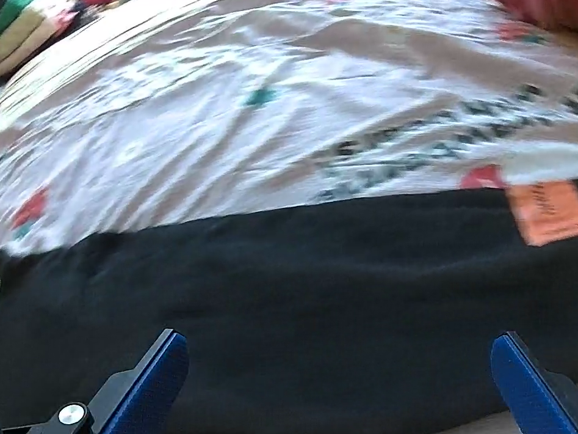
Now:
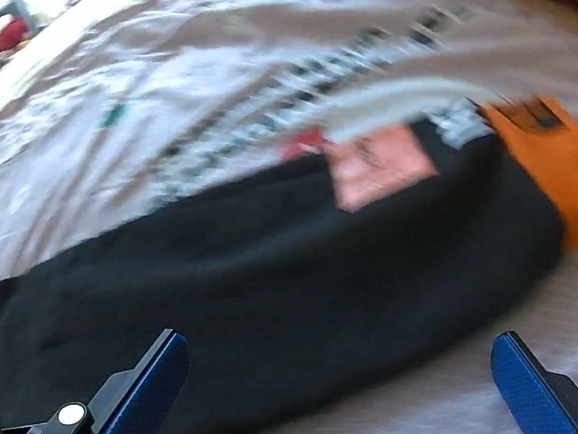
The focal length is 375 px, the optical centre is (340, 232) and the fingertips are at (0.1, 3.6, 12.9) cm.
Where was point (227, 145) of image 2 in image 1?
[408, 160]
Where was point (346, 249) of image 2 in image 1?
[528, 280]
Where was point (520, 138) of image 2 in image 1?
out of view
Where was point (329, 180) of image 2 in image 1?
[511, 215]
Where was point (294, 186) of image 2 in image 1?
[481, 214]
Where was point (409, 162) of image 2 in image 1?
out of view
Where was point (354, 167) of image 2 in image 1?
[531, 209]
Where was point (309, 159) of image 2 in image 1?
[490, 193]
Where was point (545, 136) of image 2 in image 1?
out of view
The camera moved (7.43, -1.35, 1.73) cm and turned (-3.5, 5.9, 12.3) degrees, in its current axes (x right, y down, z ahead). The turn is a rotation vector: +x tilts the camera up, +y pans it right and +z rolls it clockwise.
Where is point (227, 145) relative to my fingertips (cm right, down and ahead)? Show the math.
In image 1: (408, 160)
Lens distortion: small
Without the rotation = (408, 160) rotated by (3.5, -5.9, -12.3) degrees = (350, 128)
Disparity in x = 350 - 227 = 123 px
Pixels from centre = 350 - 340 = 10 px
Depth = (focal length * move right - pixels from centre * move ahead) / disparity = (375 * 7.43 - 10 * 1.73) / 123 = (2786.25 - 17.3) / 123 = 2768.95 / 123 = 22.5 cm
Right of the camera ≈ -7.1 cm
Down from the camera ≈ -5.5 cm
Offset = (right, down, depth) - fingertips = (-7.1, -5.5, 22.5) - (0.1, 3.6, 12.9) = (-7.2, -9.1, 9.6) cm
If I closed now, would that point be between the fingertips? no
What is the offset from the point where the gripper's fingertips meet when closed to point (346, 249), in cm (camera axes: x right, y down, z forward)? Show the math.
In image 1: (528, 280)
Lens distortion: too large to triangulate
Depth ≈ 15.0 cm
Right of the camera = (x - centre x) * depth / focal length = (346 - 340) * 15.0 / 375 = 0.2 cm
Down from the camera = (y - centre y) * depth / focal length = (249 - 232) * 15.0 / 375 = 0.7 cm
Offset = (right, down, depth) - fingertips = (0.2, 0.7, 15.0) - (0.1, 3.6, 12.9) = (0.1, -2.9, 2.1) cm
If I closed now, would that point be between the fingertips? no
